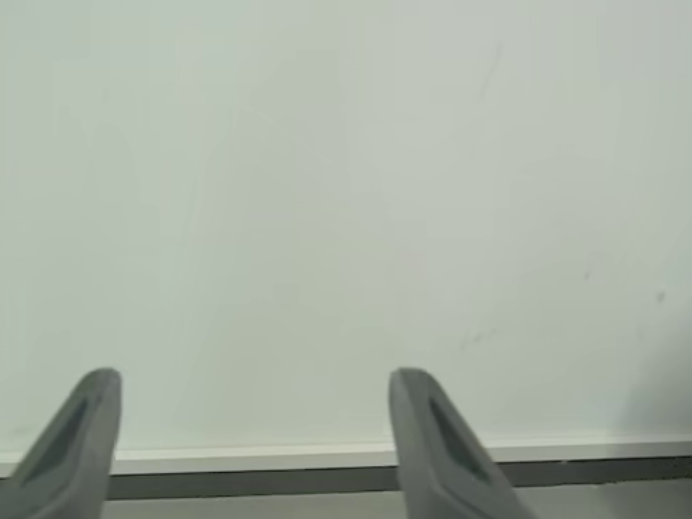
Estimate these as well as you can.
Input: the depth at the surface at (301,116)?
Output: Maybe 60.8 cm.
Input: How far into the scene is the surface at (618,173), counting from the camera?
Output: 69.2 cm from the camera.
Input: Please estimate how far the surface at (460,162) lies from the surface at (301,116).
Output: I'd say 15.4 cm.
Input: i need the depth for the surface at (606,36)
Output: About 63.8 cm from the camera.
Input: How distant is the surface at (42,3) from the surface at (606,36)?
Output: Close to 47.0 cm.
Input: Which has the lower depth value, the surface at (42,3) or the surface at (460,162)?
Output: The surface at (42,3).
